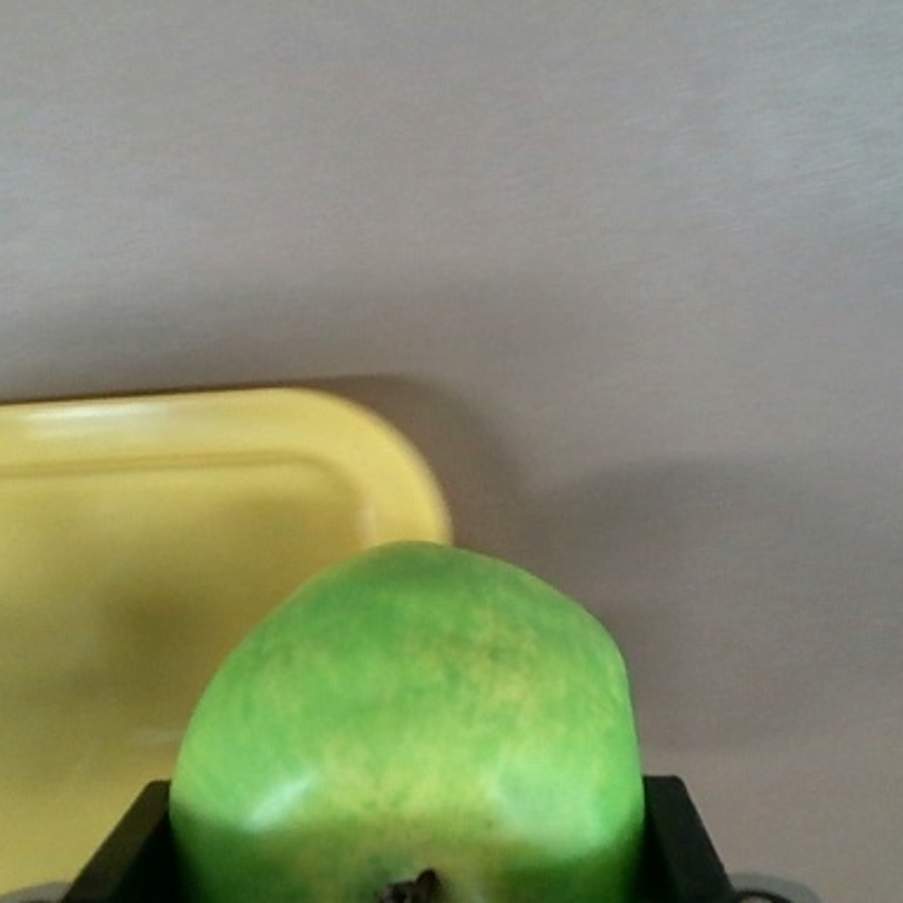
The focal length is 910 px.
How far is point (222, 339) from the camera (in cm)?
23.3
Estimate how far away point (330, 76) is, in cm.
21.4
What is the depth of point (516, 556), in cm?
24.1
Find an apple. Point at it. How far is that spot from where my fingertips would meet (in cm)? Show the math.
Where the fingertips would meet: pixel (415, 807), depth ≈ 16.4 cm
Apple: pixel (410, 772), depth ≈ 12.6 cm
Ahead = object depth - fingertip depth = 12.6 - 16.4 = -3.8 cm
Right of the fingertips ≈ 0.2 cm
Down from the fingertips ≈ -1.9 cm
Straight-line distance = sqrt(ahead^2 + right^2 + down^2) = sqrt((-3.8)^2 + 0.2^2 + (-1.9)^2) = 4.3 cm
